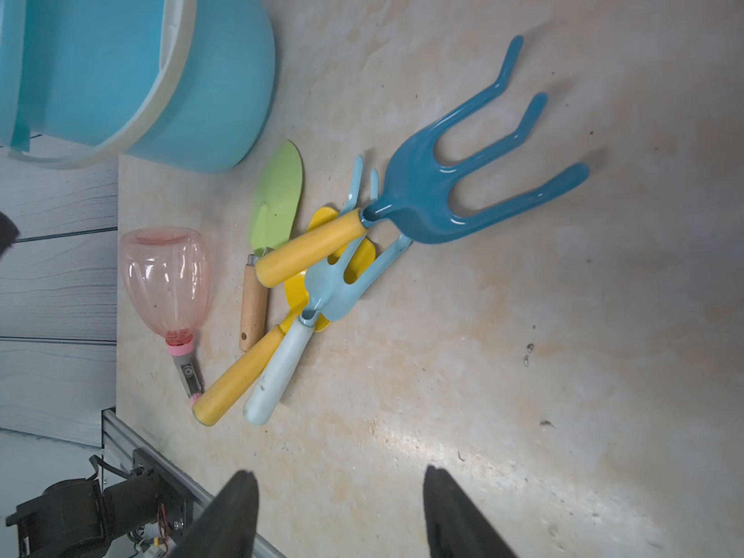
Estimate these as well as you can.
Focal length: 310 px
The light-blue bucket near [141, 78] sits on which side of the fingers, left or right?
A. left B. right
A

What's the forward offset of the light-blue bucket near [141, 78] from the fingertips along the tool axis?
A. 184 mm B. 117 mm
A

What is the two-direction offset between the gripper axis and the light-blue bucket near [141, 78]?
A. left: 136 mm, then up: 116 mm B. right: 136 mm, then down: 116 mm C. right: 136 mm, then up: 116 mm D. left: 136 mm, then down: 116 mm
A

